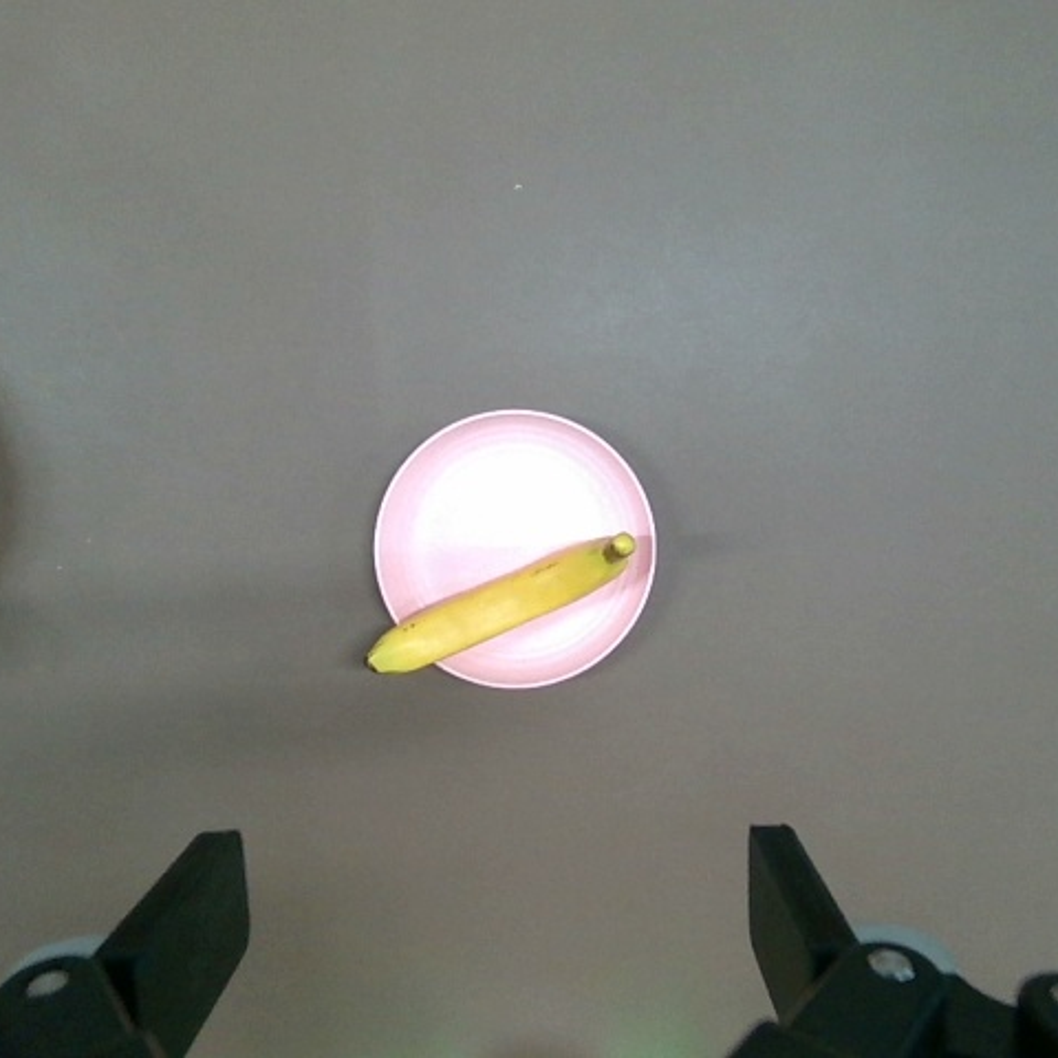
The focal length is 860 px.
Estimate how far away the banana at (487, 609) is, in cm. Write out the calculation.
Real size ≈ 19.4 cm
Edge pixels: (366, 663), (635, 546)
Size in the image = sqrt((635 - 366)^2 + (663 - 546)^2) = 293 px
Depth = focal length * real size / size in the image = 860 * 19.4 / 293 = 56.9 cm
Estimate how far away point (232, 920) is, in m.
0.144
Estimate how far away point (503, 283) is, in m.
0.594
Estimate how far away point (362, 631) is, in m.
0.620
